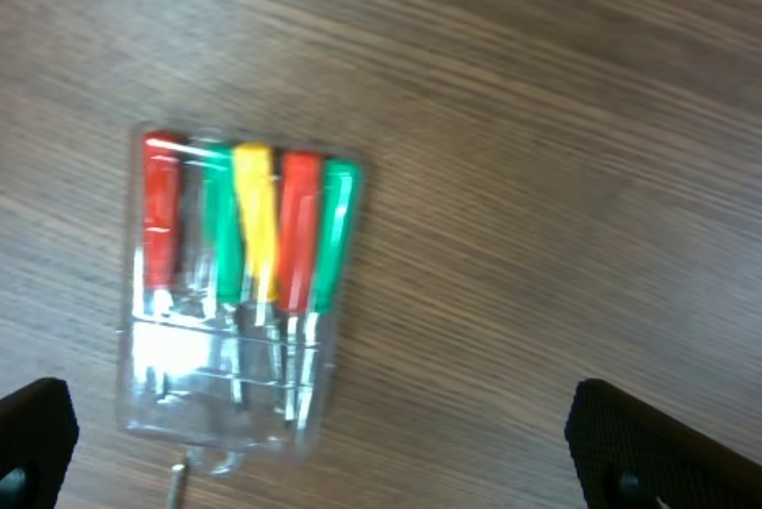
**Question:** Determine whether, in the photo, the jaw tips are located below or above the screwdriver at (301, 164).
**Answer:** below

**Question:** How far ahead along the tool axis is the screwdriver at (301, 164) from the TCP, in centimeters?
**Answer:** 8.3

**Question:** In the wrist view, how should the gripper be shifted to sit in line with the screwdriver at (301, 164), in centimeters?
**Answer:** left by 0.7, then up by 1.4

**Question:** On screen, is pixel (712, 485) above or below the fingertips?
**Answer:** below

